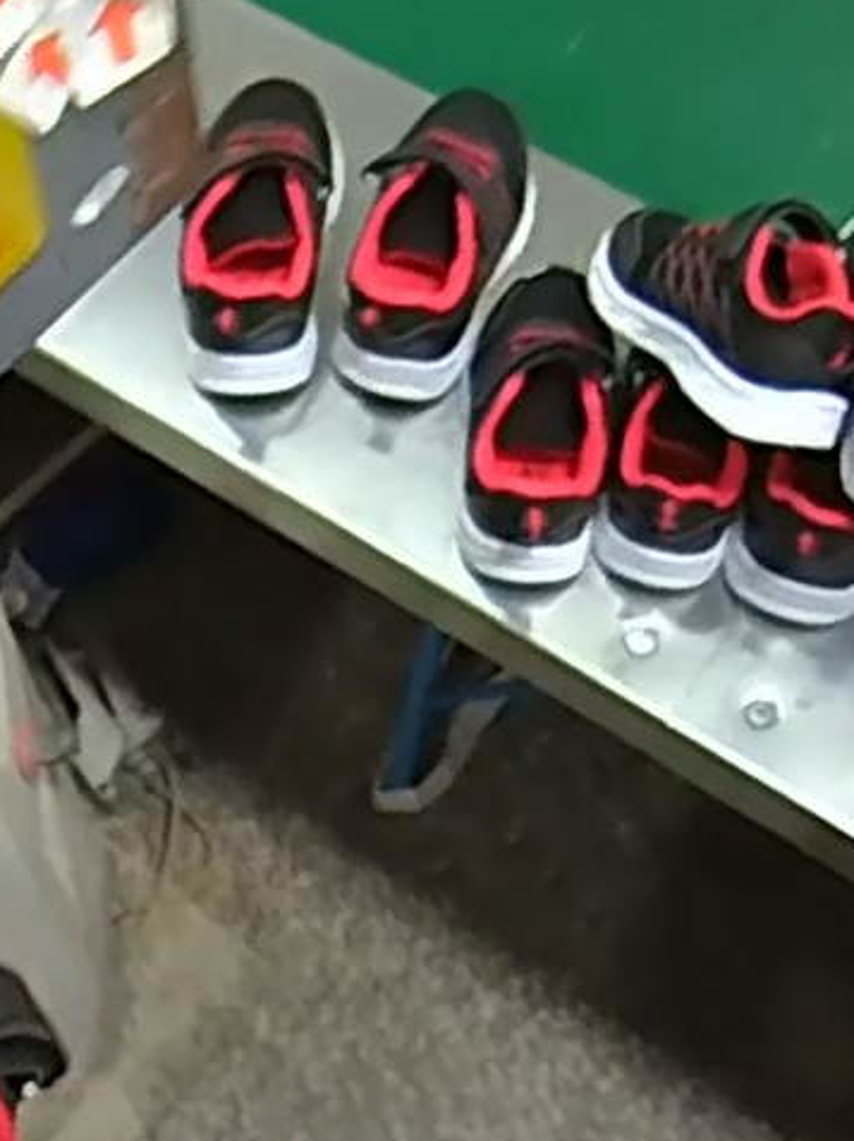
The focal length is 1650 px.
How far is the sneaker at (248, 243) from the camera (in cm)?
77.6
